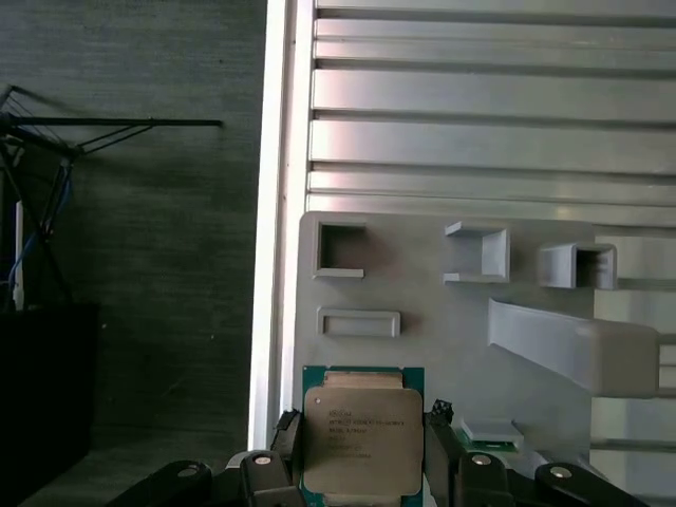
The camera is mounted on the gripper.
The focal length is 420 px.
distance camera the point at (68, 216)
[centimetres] The camera sees the point at (68, 216) at a depth of 118.1 centimetres.
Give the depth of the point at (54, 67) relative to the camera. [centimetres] From the viewpoint of this photo, the point at (54, 67) is 120.7 centimetres away.
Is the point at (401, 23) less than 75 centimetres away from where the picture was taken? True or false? True.
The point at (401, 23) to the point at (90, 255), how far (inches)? As the crow flies, the point at (401, 23) to the point at (90, 255) is 45.1 inches.
